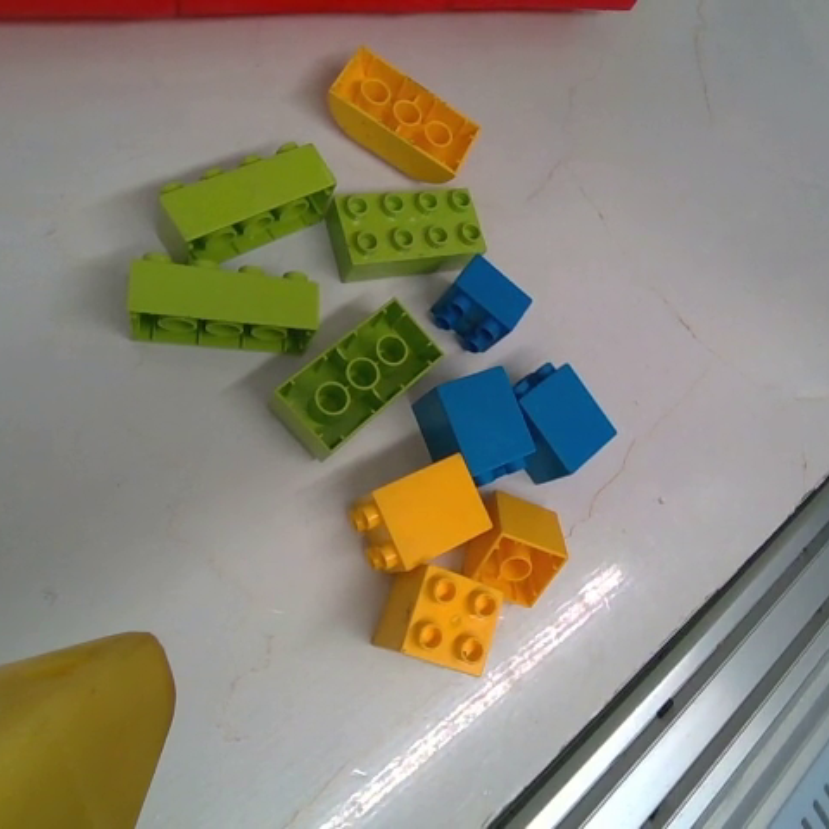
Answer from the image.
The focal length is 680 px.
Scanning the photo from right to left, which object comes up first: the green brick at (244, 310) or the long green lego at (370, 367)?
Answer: the long green lego
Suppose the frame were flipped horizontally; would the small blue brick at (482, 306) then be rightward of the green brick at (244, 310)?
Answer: no
